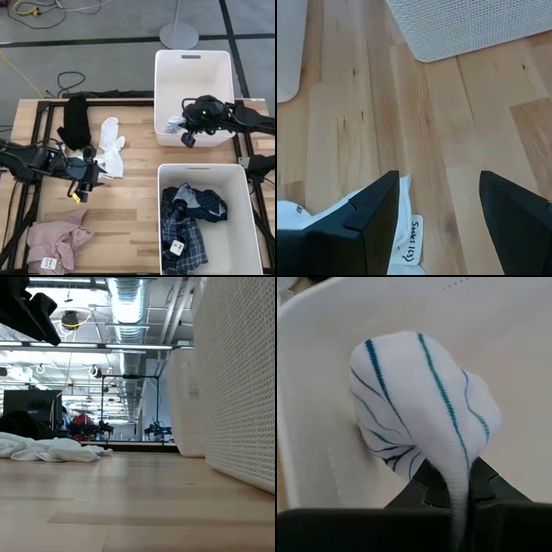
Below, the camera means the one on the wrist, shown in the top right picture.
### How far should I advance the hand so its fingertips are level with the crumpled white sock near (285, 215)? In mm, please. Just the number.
146

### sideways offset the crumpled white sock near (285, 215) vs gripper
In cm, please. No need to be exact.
17 left

